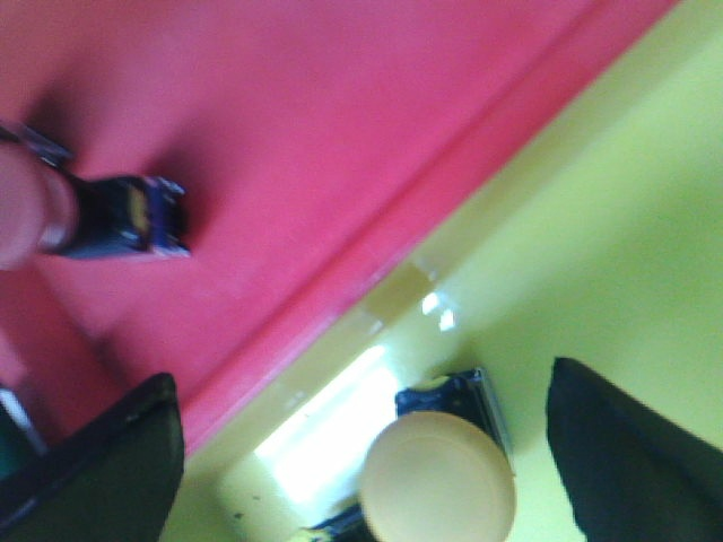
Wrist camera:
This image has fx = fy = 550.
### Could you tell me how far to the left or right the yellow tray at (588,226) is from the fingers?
7.7 cm right

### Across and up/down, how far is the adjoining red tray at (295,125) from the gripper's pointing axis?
2.9 cm left, 4.2 cm up

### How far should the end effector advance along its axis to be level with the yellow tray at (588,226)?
9.0 cm

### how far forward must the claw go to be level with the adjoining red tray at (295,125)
13.2 cm

